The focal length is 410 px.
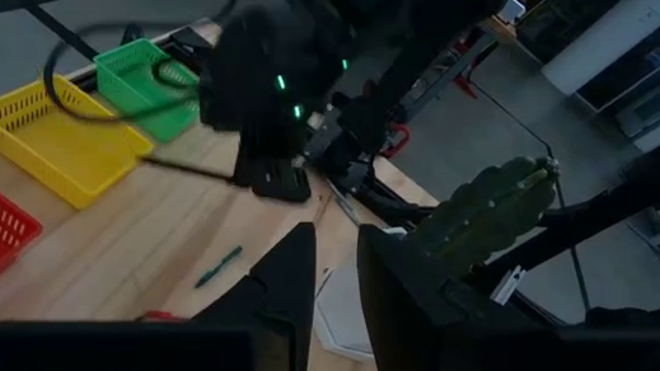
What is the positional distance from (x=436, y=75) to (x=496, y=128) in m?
1.275

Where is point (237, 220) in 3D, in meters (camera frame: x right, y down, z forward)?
(-0.135, 0.050, 0.591)

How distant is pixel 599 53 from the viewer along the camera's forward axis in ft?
16.488

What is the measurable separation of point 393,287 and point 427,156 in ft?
9.552

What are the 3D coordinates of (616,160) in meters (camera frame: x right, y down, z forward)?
(3.614, -0.318, 5.398)

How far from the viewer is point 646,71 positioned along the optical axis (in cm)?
519.3

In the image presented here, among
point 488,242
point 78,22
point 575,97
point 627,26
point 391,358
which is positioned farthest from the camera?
point 575,97

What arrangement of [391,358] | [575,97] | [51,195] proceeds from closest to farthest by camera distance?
[391,358] → [51,195] → [575,97]

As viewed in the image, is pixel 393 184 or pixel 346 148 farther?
pixel 393 184

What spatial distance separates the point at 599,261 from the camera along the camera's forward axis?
3.610 metres

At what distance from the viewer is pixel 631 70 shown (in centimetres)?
523.4

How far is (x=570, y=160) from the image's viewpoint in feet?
15.126

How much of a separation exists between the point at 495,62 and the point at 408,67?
207.28 inches

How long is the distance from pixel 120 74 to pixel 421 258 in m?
0.642

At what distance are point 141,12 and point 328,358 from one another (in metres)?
2.169

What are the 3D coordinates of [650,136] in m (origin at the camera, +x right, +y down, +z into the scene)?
(4.018, -0.619, 5.373)

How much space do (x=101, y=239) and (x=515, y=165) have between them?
44.2cm

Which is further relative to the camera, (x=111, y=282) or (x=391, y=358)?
(x=111, y=282)

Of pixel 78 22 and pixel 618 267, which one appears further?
pixel 618 267

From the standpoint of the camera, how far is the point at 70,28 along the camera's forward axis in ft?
5.673

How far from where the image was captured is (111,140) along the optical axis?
518 millimetres

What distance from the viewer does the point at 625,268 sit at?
12.530 ft

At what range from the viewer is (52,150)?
0.478 meters
